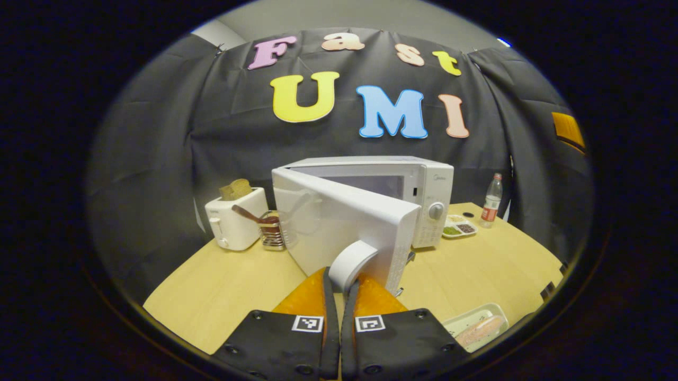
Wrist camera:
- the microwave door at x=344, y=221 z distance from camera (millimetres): 156
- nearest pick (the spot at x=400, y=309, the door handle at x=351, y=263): spot at x=400, y=309
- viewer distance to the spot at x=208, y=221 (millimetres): 753
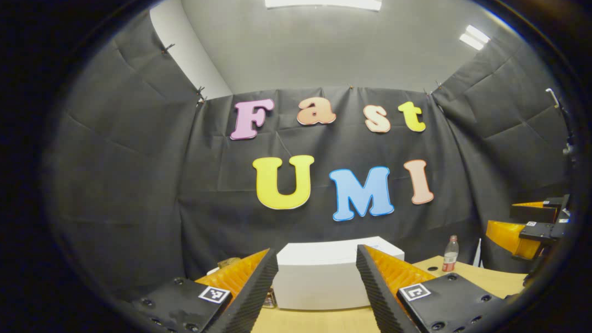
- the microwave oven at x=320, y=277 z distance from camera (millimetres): 435
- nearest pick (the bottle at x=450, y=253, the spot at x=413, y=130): bottle at x=450, y=253
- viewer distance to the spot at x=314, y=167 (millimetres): 1007
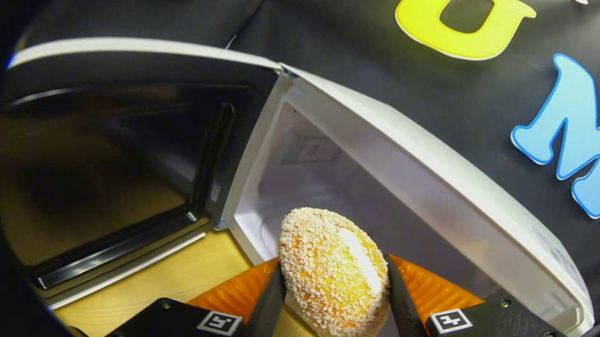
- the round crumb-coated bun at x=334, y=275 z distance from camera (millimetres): 104
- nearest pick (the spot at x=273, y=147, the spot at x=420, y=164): spot at x=420, y=164
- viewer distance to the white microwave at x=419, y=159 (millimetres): 116
